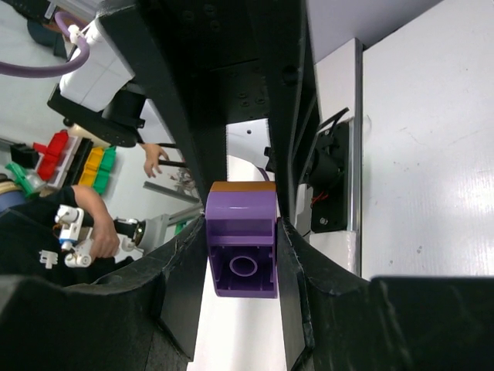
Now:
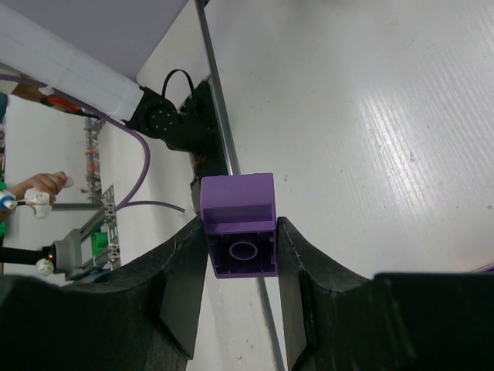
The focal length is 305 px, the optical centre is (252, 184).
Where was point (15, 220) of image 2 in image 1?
[113, 185]
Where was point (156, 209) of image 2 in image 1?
hidden
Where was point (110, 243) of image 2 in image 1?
hidden
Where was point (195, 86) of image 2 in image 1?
[335, 124]
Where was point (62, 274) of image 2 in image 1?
[141, 251]
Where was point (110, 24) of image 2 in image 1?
hidden
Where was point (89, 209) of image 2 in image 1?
[172, 196]
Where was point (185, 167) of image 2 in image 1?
[297, 197]
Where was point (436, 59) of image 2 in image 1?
out of view
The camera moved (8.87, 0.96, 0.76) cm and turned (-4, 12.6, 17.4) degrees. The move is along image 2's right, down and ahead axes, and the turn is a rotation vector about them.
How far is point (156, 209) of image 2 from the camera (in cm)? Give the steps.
Match in image 1: hidden, so can't triangulate
Estimated depth ≈ 68.6 cm
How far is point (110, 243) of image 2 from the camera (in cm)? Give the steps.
Match in image 1: hidden, so can't triangulate
Estimated depth ≈ 84.2 cm
